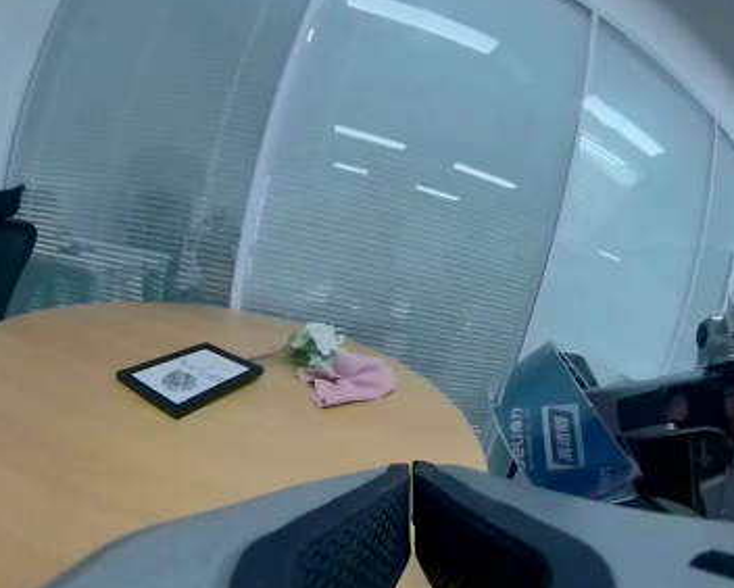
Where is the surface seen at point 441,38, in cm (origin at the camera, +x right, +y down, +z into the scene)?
(24.0, -90.4, 92.3)

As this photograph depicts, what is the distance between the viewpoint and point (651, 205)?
1.113 meters

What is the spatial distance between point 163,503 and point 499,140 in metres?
1.259

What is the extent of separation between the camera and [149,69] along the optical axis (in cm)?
84.9

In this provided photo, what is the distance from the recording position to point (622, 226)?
111.2 centimetres

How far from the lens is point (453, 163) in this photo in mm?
1006

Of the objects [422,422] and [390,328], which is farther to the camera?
[390,328]

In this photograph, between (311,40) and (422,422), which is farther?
(311,40)

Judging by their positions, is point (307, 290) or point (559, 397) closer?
point (559, 397)

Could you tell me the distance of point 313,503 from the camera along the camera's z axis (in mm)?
74

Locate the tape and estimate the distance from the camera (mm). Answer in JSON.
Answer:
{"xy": [559, 426], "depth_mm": 123}

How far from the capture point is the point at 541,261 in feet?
3.598

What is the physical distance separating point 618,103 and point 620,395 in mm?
1574

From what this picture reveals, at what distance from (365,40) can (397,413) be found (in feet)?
3.710

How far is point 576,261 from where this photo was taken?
1.114m

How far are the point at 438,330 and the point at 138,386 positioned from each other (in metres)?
0.911

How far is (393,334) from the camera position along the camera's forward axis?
1.083 meters

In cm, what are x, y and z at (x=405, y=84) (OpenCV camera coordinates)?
(11.7, -70.3, 94.5)
